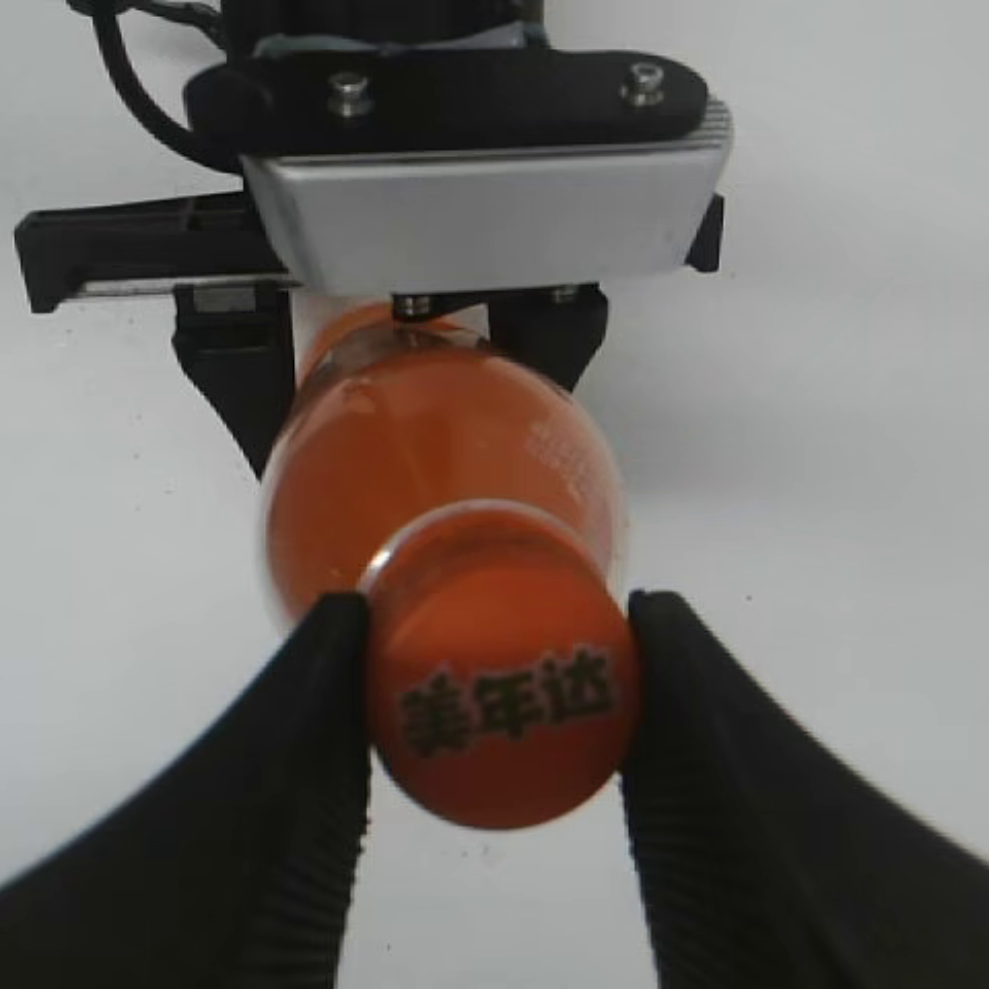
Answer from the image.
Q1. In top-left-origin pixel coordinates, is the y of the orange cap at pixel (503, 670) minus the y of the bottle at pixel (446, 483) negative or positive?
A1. Positive.

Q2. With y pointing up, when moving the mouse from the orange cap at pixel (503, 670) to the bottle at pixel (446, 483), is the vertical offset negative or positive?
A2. Positive.

